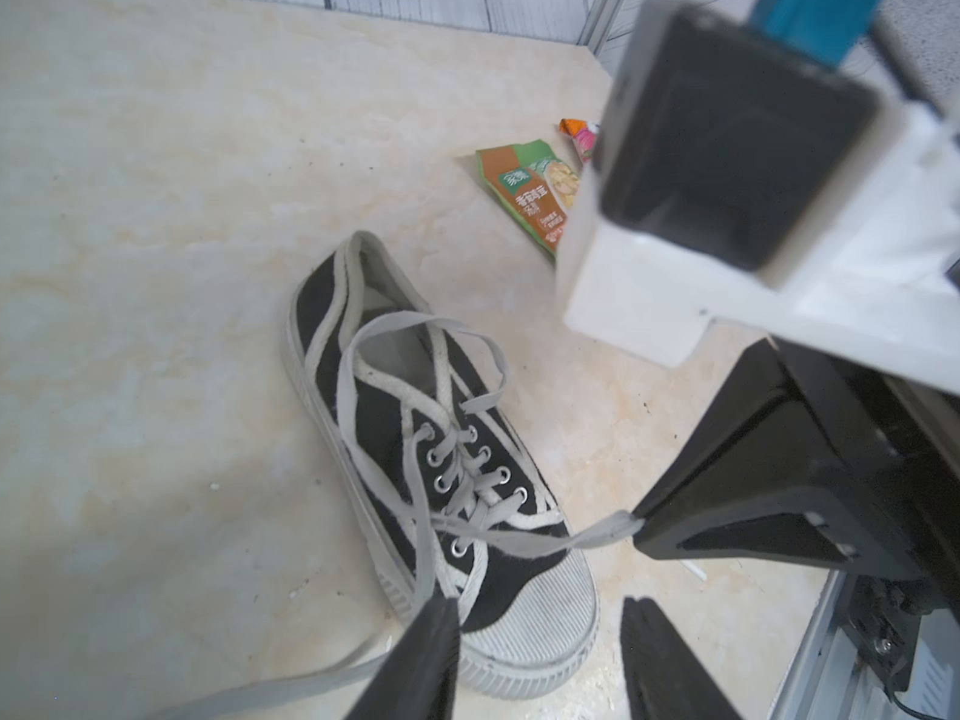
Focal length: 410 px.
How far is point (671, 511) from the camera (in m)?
0.130
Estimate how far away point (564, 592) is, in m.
0.209
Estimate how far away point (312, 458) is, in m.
0.220
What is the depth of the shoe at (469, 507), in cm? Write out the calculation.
Actual span ≈ 22.5 cm
Edges: (299, 288), (585, 657)
Apparent span = √((585 − 299)² + (657 − 288)²) = 467 px
Depth = focal length × actual span / apparent span = 410 × 22.5 / 467 = 19.8 cm
